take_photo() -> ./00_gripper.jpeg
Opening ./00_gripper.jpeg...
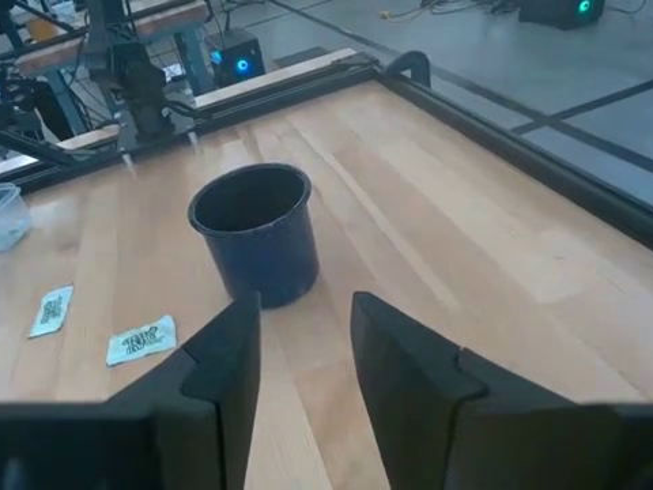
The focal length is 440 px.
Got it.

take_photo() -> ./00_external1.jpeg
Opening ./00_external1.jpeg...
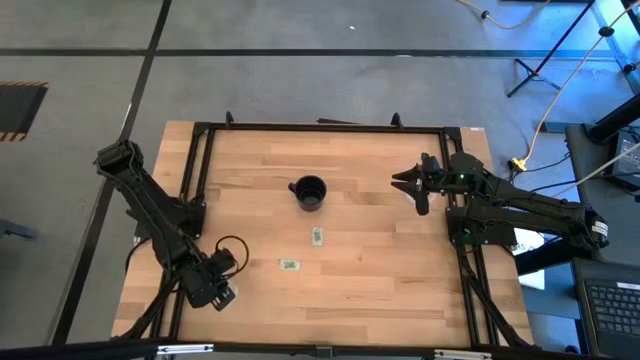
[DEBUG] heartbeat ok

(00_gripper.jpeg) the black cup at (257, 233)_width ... 83 millimeters
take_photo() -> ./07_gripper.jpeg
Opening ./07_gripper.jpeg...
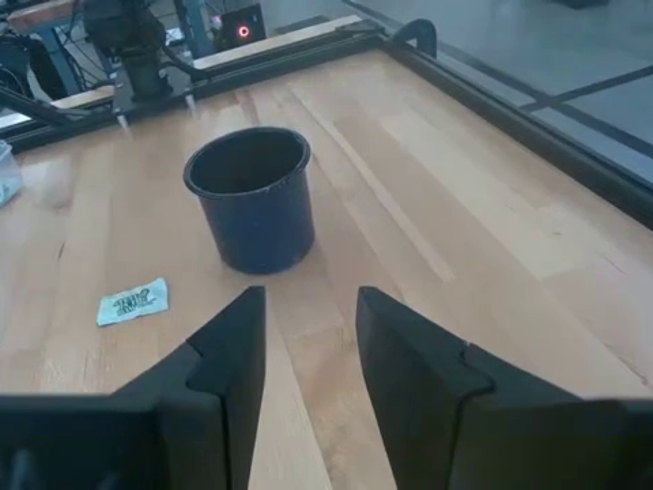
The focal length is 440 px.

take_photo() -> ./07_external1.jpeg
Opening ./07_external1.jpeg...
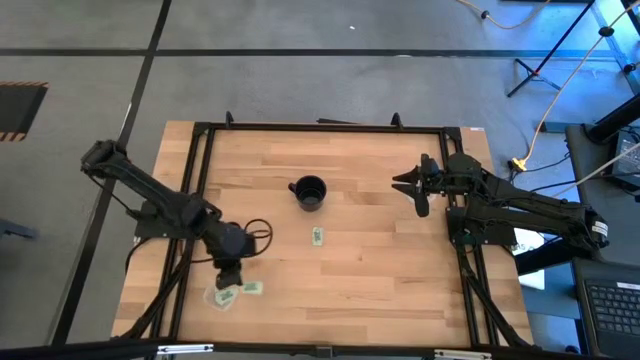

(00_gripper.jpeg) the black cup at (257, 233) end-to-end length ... 127 millimeters
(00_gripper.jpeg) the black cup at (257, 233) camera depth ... 321 millimeters
